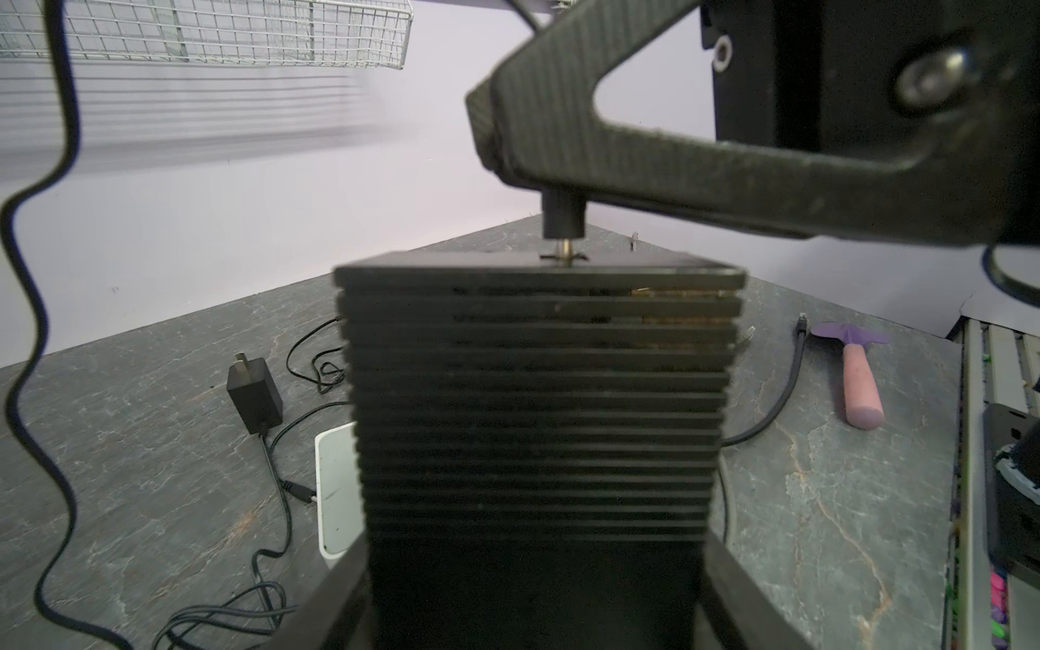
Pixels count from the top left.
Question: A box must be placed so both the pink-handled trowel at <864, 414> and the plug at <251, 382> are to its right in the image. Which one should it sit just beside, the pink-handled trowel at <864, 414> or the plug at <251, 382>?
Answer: The plug.

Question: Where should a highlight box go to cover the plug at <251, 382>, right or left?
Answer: Left.

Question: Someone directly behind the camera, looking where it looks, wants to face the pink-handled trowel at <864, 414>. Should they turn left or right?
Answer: Right.

